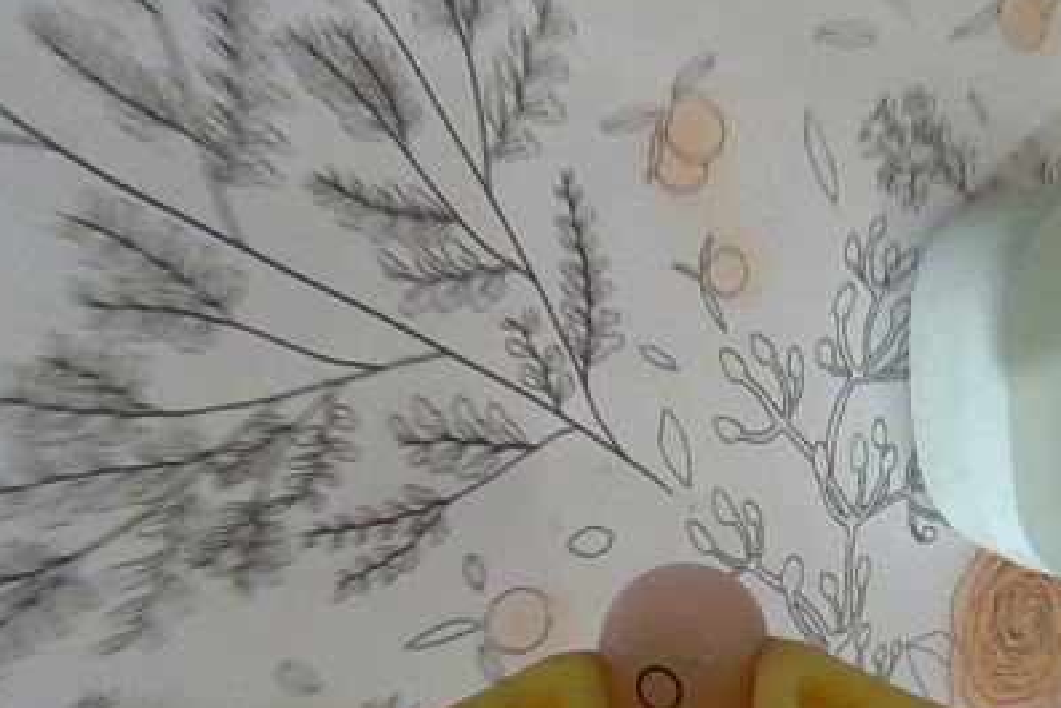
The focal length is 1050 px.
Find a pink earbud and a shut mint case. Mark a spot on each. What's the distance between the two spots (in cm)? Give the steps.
Pink earbud: at (680, 685), depth ≈ 8.5 cm
Shut mint case: at (1048, 370), depth ≈ 14.5 cm
Difference in the image plane ≈ 5.7 cm
Depth difference = 14.5 − 8.5 = 6.0 cm
Total distance = √(difference in the image plane² + depth difference²) = √(5.7² + 6.0²) = 8.3 cm
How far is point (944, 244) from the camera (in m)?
0.16
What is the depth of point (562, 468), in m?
0.14
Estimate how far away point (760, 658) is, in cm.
9.0
